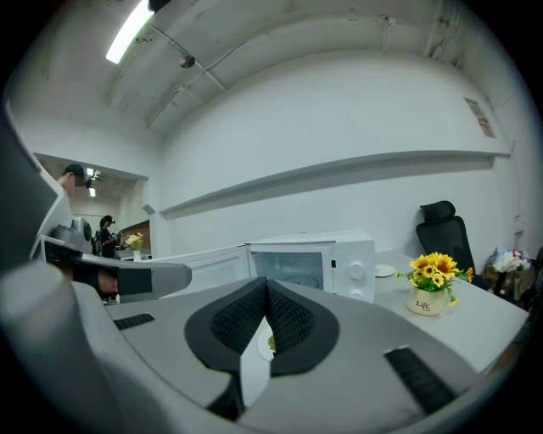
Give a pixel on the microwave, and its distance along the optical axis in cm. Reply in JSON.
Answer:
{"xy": [316, 262], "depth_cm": 59.5}

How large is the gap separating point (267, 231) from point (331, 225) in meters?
0.557

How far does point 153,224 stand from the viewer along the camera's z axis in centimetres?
186.3

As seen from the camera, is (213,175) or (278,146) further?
(213,175)

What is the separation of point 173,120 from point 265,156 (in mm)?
2275

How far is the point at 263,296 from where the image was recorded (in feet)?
0.317

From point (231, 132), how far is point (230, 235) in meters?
1.119

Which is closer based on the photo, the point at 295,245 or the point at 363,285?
the point at 363,285

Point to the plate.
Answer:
[264, 344]

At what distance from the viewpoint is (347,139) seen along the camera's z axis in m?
0.789

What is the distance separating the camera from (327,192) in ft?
3.212

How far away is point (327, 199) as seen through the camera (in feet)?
3.207

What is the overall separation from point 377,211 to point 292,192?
0.712m

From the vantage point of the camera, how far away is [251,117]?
1125mm

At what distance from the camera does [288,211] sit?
1104 mm

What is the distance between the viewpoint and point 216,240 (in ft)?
4.630

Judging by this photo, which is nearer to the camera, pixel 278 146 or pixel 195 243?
pixel 278 146

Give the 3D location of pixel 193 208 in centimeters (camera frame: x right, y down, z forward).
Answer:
(-105.5, -9.1, 160.6)

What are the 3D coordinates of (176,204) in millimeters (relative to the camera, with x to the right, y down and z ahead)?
(-1297, -152, 1557)
